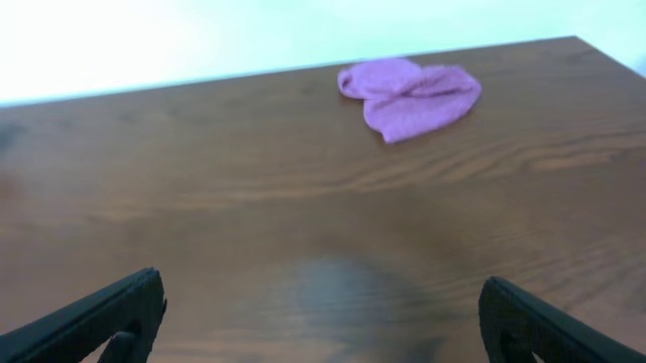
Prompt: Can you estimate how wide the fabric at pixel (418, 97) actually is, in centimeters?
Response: 17.1

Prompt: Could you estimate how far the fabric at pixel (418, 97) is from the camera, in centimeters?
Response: 52.1

